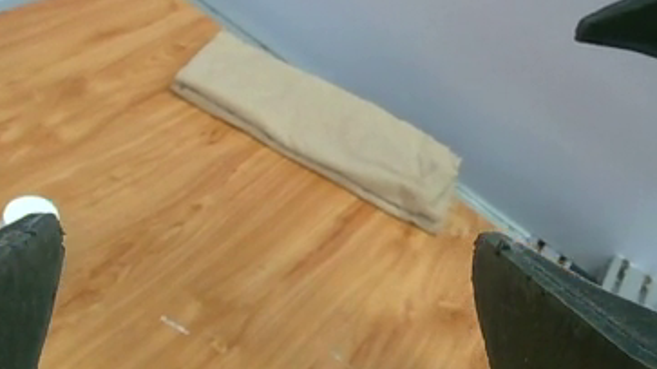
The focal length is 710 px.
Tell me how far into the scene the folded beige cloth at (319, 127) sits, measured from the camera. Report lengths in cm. about 79.8 centimetres
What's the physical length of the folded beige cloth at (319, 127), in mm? about 330 millimetres
